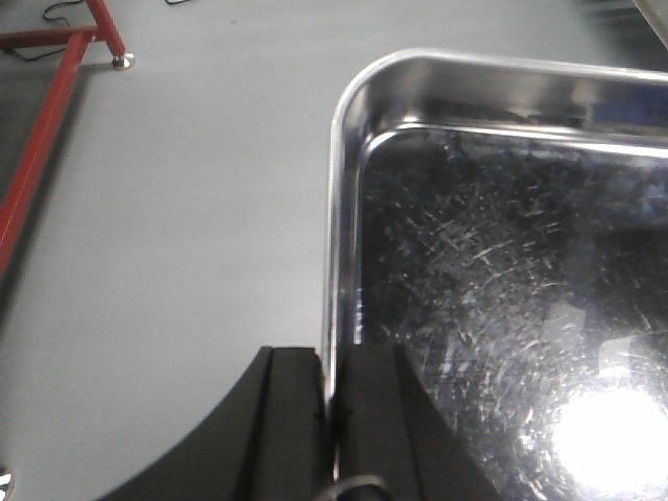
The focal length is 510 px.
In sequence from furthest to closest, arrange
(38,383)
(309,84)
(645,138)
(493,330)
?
(309,84), (38,383), (645,138), (493,330)

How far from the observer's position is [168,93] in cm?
180.3

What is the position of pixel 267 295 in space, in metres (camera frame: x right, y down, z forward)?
(-0.144, 0.180, 1.358)

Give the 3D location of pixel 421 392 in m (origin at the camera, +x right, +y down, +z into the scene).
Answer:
(0.020, 0.033, 0.103)

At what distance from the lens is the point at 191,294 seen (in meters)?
1.332

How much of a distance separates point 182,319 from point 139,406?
8.58 inches

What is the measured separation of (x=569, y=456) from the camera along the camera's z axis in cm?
16.3

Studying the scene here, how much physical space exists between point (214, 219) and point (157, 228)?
16.1 cm

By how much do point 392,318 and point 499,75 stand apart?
10.9 cm

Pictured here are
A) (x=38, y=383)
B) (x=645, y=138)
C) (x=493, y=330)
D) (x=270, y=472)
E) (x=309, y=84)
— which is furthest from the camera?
(x=309, y=84)

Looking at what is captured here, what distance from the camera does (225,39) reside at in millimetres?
2032

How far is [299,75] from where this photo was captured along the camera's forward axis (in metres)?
1.846

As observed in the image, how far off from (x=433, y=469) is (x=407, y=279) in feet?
0.321

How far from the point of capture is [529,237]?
0.182 m

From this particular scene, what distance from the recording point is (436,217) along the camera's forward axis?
17.8 centimetres

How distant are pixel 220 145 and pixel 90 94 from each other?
25.46 inches

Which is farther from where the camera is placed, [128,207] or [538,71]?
[128,207]

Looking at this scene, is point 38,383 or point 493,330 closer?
point 493,330

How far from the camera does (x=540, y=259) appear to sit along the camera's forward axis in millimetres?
179

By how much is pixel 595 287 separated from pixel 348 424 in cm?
12.7

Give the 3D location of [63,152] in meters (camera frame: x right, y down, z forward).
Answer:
(-0.861, -0.249, 1.724)

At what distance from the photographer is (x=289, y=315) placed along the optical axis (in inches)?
51.89

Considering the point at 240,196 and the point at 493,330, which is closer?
the point at 493,330
